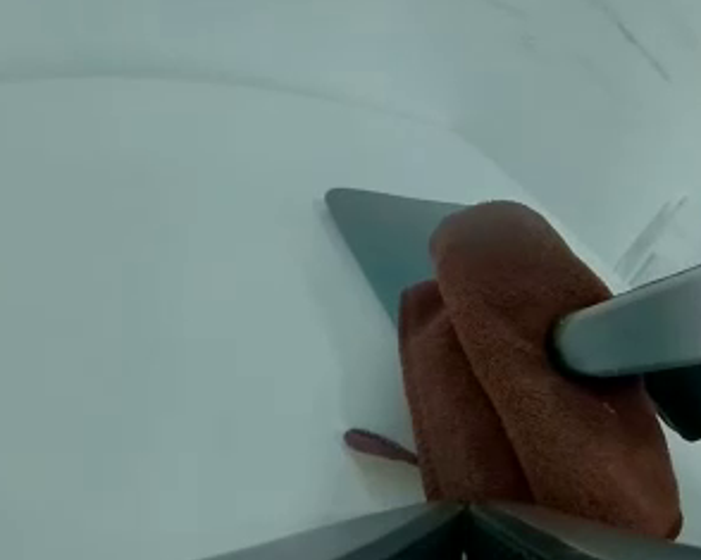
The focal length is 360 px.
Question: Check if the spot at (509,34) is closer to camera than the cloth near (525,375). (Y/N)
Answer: N.

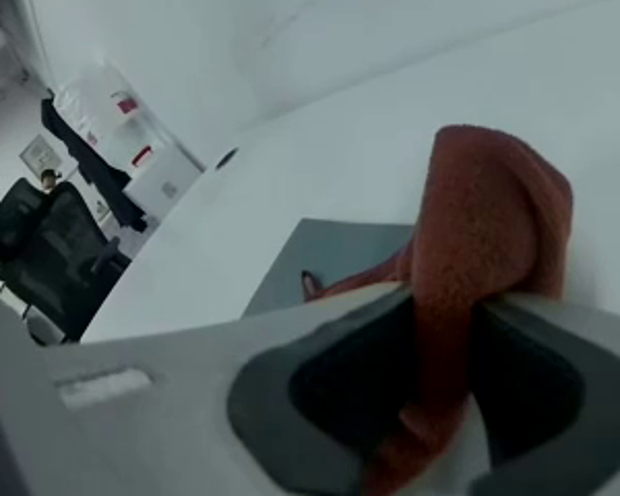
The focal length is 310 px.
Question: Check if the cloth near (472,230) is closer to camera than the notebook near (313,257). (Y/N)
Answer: Y.

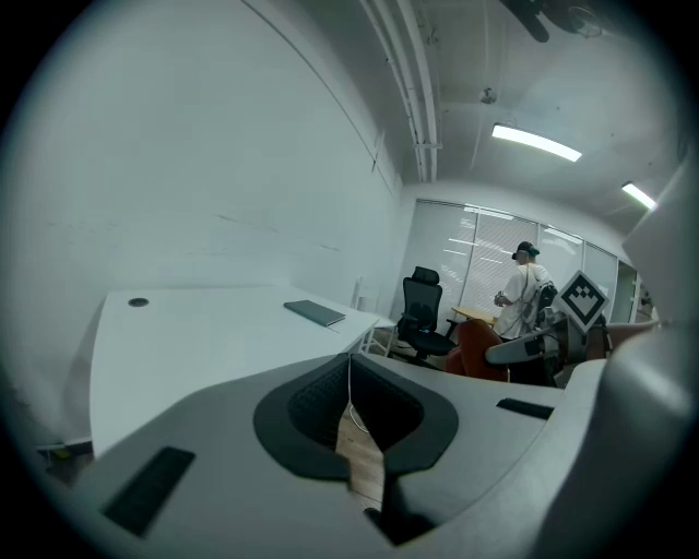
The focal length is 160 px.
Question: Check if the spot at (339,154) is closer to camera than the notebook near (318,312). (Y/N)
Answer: N.

